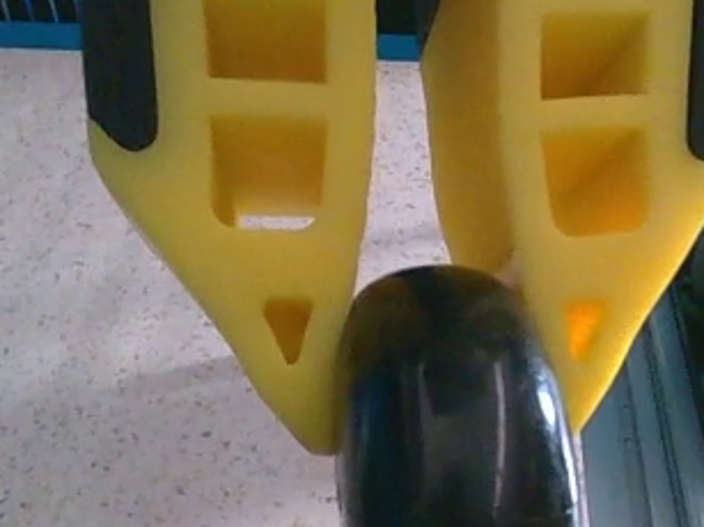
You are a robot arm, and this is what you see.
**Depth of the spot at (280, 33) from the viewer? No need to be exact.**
9 cm

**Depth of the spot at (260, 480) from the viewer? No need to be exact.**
35 cm

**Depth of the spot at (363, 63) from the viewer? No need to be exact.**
8 cm

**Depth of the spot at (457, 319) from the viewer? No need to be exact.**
8 cm

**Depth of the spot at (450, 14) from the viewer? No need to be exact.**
11 cm

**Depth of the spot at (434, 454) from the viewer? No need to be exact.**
7 cm

